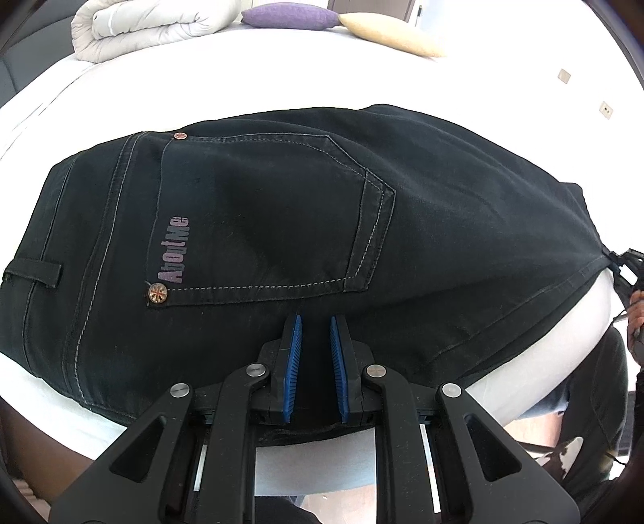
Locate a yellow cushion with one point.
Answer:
[386, 34]

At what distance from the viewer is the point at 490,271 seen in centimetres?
14.2

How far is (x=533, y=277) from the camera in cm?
13.4

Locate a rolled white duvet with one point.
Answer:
[141,28]

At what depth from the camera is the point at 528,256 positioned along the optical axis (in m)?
0.136

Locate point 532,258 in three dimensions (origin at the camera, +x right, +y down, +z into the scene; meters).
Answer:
(0.158, -0.005, 0.135)

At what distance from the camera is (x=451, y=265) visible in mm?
138

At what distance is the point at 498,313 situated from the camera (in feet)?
0.449

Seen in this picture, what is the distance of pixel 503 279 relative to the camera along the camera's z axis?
14.3cm

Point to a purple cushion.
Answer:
[289,16]

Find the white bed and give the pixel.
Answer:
[281,84]

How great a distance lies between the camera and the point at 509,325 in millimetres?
134

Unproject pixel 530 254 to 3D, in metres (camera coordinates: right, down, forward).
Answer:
(0.156, -0.007, 0.136)

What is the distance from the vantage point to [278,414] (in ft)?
0.217
